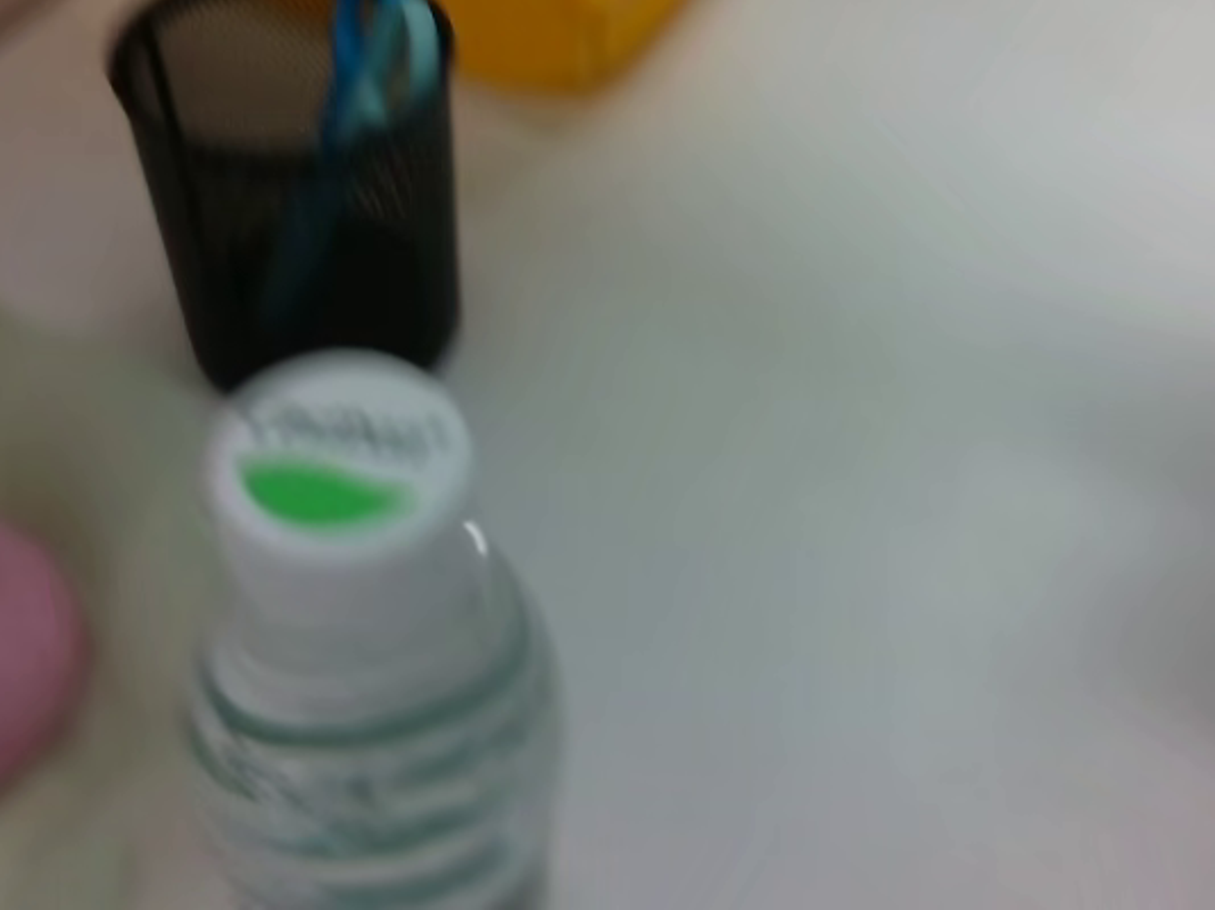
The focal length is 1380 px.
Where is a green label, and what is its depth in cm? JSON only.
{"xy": [312, 494], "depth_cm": 16.4}
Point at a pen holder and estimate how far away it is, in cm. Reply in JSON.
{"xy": [221, 67], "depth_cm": 37.3}
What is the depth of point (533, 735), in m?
0.22
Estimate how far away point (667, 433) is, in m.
0.40
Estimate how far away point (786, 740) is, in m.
0.34
